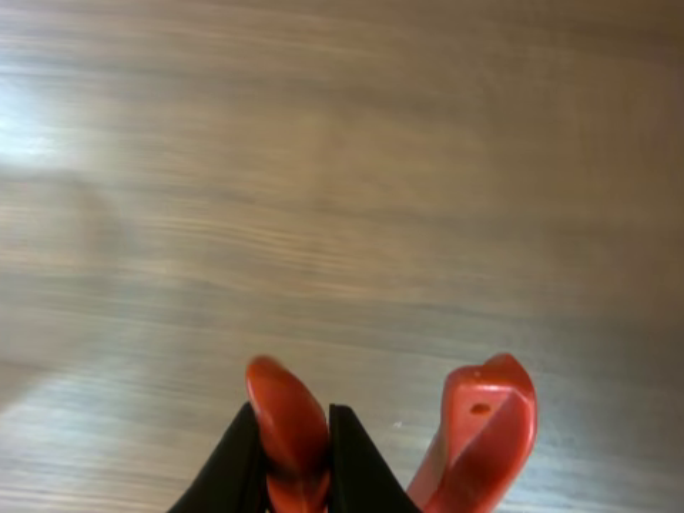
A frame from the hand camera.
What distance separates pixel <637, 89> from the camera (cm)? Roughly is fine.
Along the camera's viewing axis, pixel <637, 89> is 24 cm out.

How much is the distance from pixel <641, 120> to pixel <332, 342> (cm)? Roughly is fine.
The real-world distance between pixel <641, 120> and pixel <332, 342> is approximately 20 cm.

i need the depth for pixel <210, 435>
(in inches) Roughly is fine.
Seen from the camera, pixel <210, 435> lies at a depth of 11 in.

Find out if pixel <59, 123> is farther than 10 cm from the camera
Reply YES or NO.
YES.

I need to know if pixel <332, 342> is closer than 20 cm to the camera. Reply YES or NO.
NO.

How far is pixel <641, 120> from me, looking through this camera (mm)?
The estimated depth of pixel <641, 120> from the camera is 247 mm.

